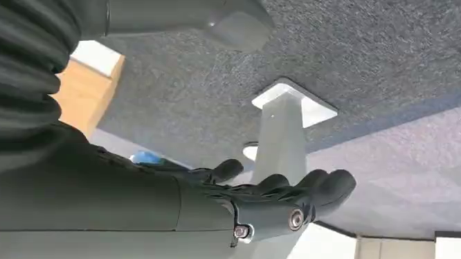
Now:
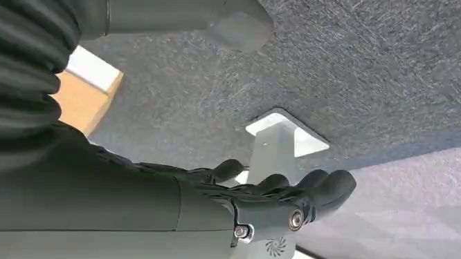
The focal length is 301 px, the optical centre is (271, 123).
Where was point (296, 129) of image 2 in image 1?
[303, 98]
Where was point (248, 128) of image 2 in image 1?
[254, 102]
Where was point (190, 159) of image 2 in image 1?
[199, 139]
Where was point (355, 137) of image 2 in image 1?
[363, 102]
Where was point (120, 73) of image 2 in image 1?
[122, 56]
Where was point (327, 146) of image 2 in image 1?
[336, 114]
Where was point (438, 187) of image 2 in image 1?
[451, 147]
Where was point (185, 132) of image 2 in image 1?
[192, 113]
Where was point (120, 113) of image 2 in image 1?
[126, 98]
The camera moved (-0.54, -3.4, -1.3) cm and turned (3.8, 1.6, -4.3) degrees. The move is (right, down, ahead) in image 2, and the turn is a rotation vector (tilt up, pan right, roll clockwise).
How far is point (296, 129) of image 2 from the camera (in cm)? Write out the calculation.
Same point in image 1: (303, 98)
Lens distortion: small
Without the rotation = (303, 98) rotated by (-3.8, -1.6, 4.3) degrees = (295, 120)
Parallax in y = 120 - 129 = -9 px, too small to triangulate
Depth ≈ 121.2 cm
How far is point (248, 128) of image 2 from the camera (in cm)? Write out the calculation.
Same point in image 1: (254, 102)
Lens distortion: small
Without the rotation = (254, 102) rotated by (-3.8, -1.6, 4.3) degrees = (246, 120)
Parallax in y = 120 - 128 = -8 px, too small to triangulate
Depth ≈ 132.4 cm
